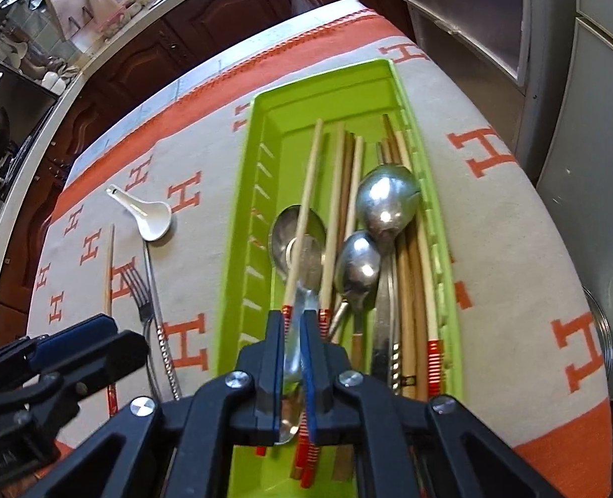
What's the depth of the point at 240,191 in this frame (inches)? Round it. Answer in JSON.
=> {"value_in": 7}
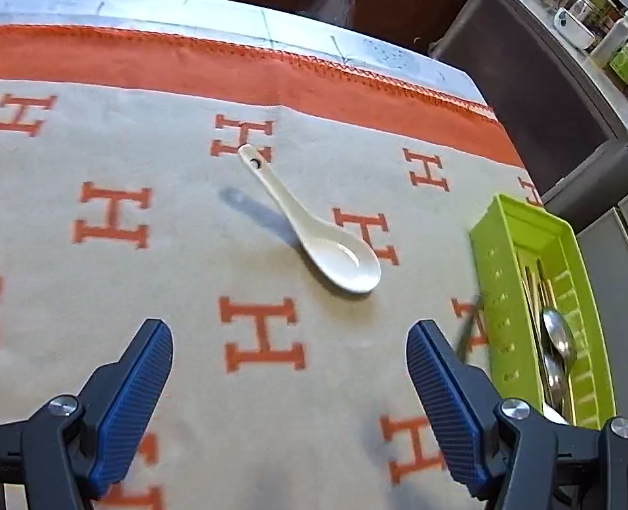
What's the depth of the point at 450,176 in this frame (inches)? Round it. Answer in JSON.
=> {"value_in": 15}
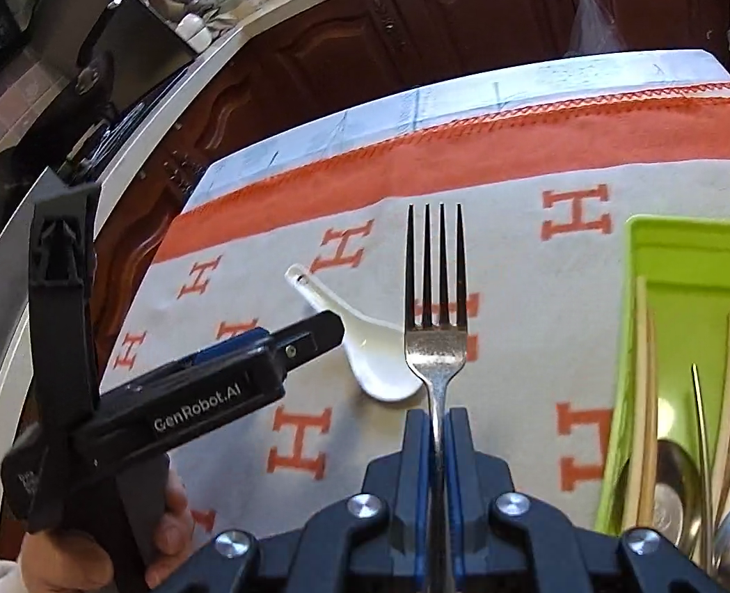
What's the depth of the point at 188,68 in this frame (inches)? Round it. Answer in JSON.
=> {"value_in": 31}
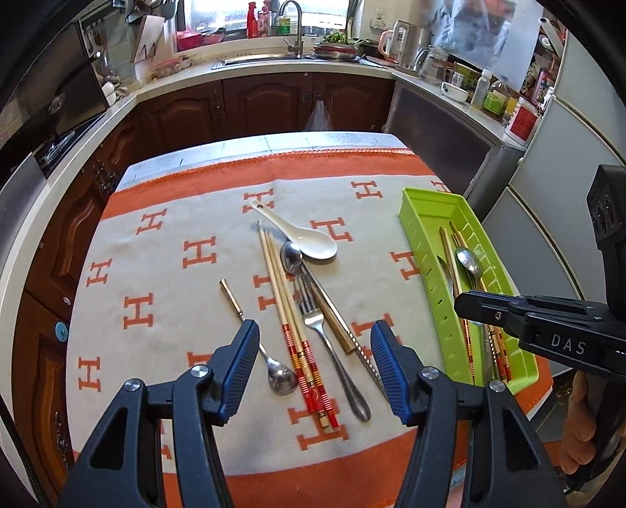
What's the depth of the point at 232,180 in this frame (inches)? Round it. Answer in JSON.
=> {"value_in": 14}
